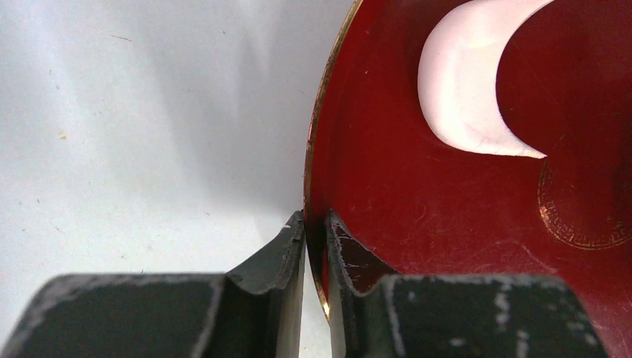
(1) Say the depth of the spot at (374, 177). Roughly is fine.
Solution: Roughly 15cm from the viewpoint.
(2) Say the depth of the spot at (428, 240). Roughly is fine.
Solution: Roughly 16cm from the viewpoint.
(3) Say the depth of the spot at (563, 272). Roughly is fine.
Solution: Roughly 16cm from the viewpoint.
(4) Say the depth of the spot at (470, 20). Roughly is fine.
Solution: Roughly 13cm from the viewpoint.
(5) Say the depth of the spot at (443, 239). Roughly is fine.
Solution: Roughly 16cm from the viewpoint.
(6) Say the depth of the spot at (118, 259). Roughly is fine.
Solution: Roughly 15cm from the viewpoint.
